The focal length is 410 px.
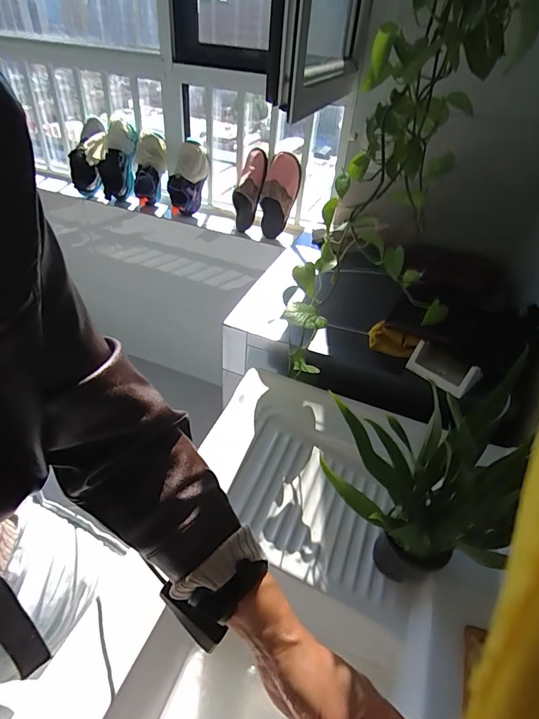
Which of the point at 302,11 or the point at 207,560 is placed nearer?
the point at 207,560

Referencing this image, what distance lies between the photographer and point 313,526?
0.598 meters

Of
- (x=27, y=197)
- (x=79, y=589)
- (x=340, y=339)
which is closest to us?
(x=27, y=197)

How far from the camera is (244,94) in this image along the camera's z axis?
1.243 metres

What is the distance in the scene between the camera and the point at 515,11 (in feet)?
1.417

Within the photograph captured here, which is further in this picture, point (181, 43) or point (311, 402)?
point (181, 43)

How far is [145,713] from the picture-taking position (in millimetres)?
477

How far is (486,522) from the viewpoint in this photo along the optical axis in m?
0.448

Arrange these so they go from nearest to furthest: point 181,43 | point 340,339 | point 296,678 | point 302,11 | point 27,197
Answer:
point 27,197
point 296,678
point 302,11
point 340,339
point 181,43

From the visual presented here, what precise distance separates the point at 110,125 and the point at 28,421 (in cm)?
145.5

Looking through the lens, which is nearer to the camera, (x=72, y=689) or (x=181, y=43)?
(x=72, y=689)

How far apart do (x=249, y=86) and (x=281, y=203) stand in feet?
1.147

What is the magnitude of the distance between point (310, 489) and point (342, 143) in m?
1.090

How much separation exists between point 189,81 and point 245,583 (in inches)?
55.31

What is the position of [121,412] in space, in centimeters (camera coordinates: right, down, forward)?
(-11.1, 4.0, 30.6)

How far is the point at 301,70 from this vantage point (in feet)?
2.140

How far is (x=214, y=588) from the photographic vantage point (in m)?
0.326

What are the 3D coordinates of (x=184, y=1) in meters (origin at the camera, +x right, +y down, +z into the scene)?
(-0.244, -1.026, 1.160)

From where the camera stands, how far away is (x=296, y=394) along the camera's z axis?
73.0 centimetres

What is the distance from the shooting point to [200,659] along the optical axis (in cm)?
52.4

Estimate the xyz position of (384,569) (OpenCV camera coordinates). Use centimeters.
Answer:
(15.6, 28.5, 55.4)

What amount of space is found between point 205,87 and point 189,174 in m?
0.255

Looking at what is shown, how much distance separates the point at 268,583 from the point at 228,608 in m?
0.037
